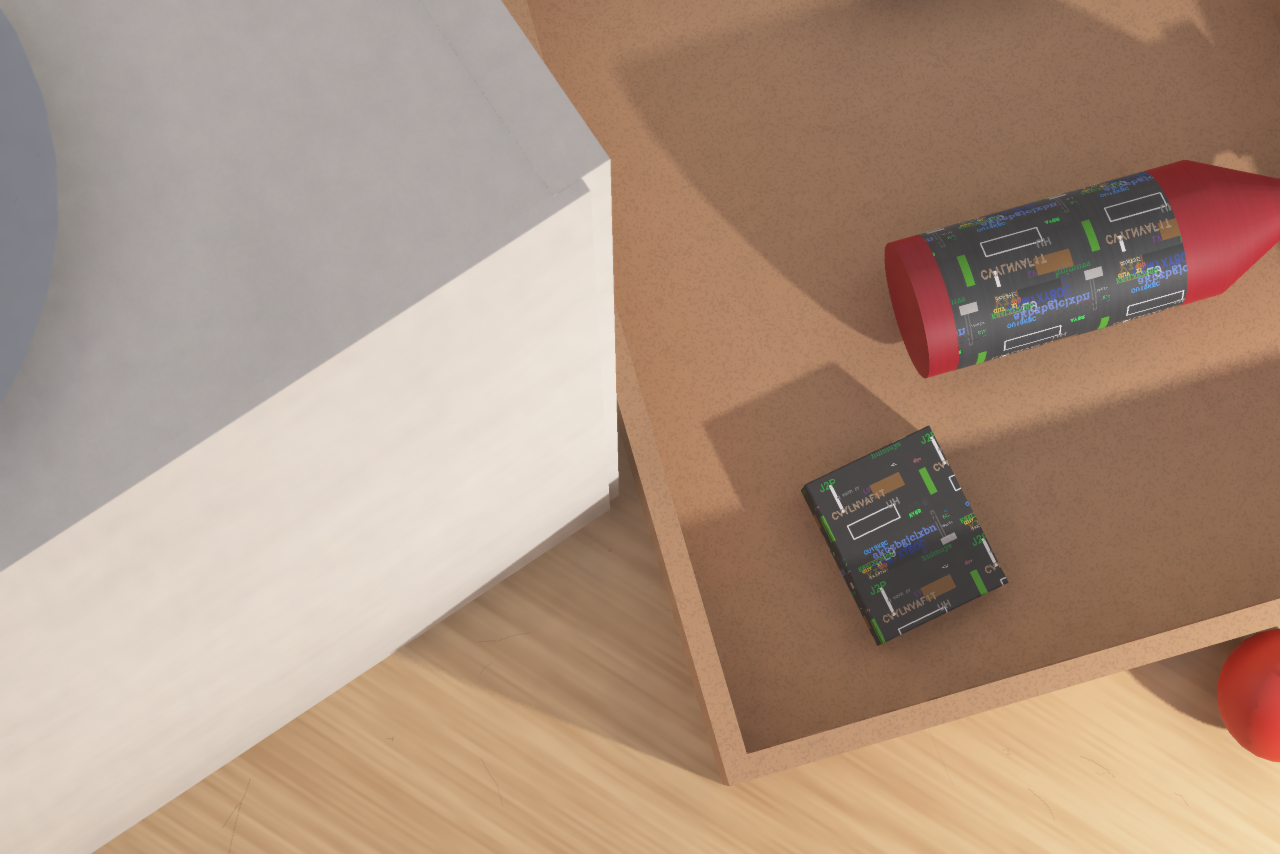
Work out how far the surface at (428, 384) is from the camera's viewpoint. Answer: 556 millimetres.
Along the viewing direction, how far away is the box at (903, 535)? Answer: 1052 millimetres.
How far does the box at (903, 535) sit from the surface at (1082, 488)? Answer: 101 millimetres.
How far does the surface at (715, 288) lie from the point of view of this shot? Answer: 1097 millimetres.
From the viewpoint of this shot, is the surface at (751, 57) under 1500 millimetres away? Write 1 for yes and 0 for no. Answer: 1
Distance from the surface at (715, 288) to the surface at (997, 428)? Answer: 160 millimetres.
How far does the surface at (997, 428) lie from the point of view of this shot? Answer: 1087 millimetres.
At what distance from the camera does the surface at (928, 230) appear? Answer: 1103 millimetres.
